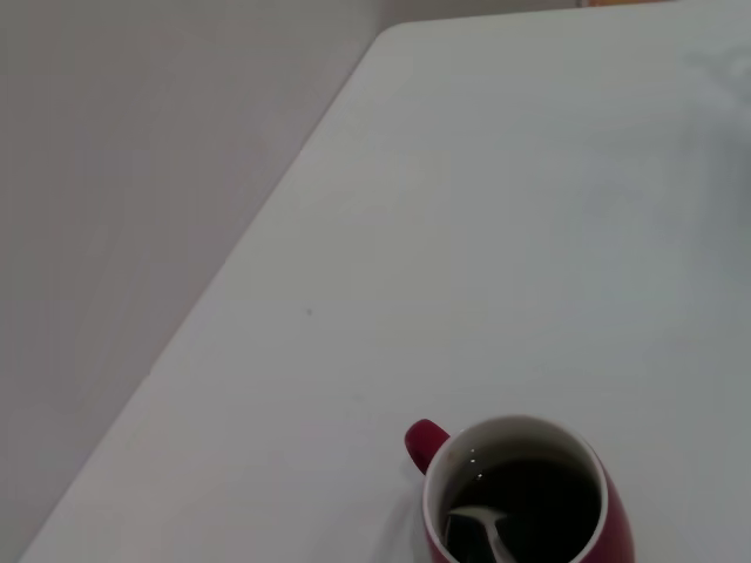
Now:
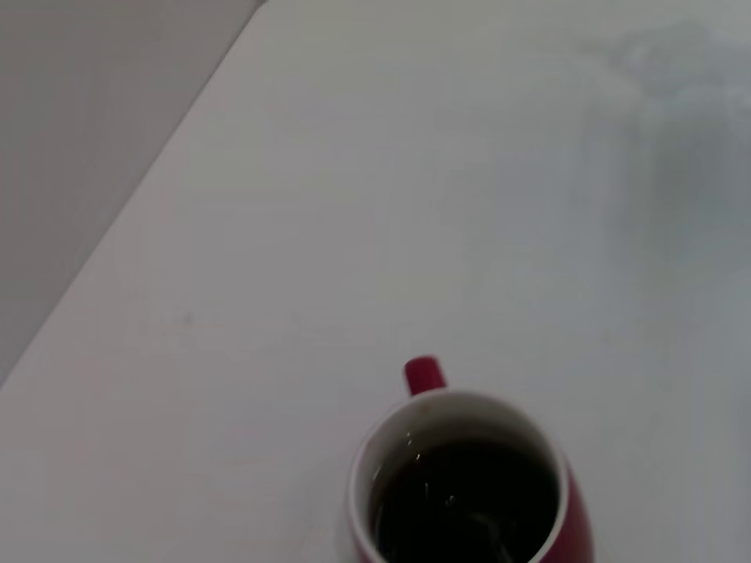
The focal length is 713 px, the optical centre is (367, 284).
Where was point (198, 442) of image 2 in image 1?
[316, 416]
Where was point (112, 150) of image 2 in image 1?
[248, 169]
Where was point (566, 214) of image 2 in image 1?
[646, 234]
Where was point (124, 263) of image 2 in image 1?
[255, 265]
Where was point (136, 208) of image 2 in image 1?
[265, 218]
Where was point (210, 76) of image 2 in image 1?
[329, 104]
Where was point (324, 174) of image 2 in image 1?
[427, 192]
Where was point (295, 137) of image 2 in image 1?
[402, 160]
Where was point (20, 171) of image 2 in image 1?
[179, 187]
